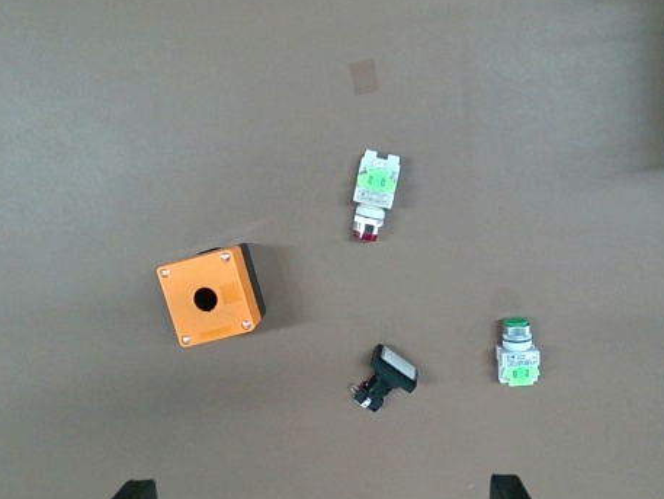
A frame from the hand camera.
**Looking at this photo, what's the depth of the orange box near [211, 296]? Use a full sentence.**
From the lens, the orange box near [211, 296] is about 52.6 centimeters away.

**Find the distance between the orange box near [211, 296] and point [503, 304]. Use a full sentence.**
The estimated distance from point [503, 304] to the orange box near [211, 296] is 28.5 centimeters.

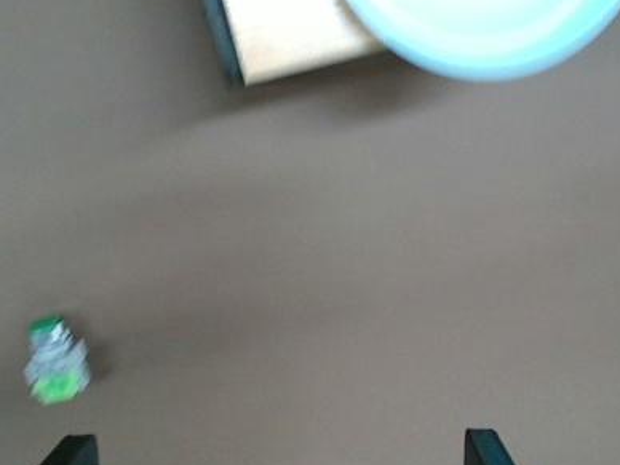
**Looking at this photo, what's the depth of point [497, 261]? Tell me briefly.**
From the lens, point [497, 261] is about 55.3 centimeters away.

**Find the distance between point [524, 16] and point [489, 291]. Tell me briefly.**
The estimated distance from point [489, 291] to point [524, 16] is 28.5 centimeters.

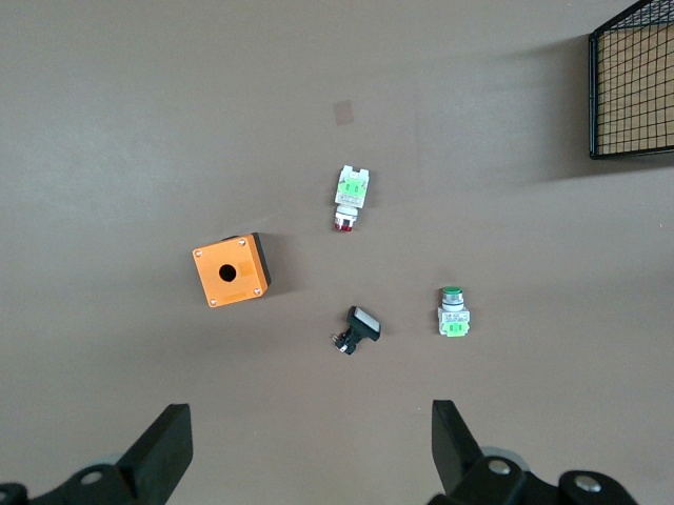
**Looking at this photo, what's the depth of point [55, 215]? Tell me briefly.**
From the lens, point [55, 215] is about 56.1 centimeters away.

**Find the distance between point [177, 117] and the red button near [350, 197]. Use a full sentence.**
The estimated distance from the red button near [350, 197] to point [177, 117] is 25.2 centimeters.

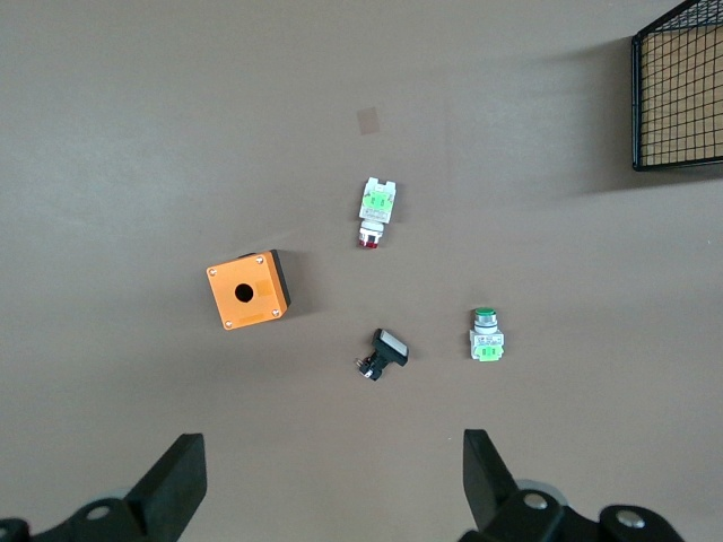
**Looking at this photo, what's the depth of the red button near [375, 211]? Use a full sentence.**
From the lens, the red button near [375, 211] is about 52.3 centimeters away.

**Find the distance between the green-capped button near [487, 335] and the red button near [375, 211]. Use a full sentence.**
The estimated distance from the red button near [375, 211] to the green-capped button near [487, 335] is 20.9 centimeters.

